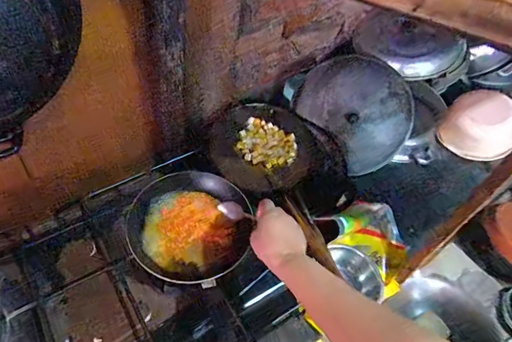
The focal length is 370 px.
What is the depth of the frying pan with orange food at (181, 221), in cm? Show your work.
Edges: (125, 228), (251, 228)
Physical size ≈ 24.5 cm
Apparent size = 251 - 125 = 126 px
Depth = focal length × physical size / apparent size = 370 × 24.5 / 126 = 71.9 cm
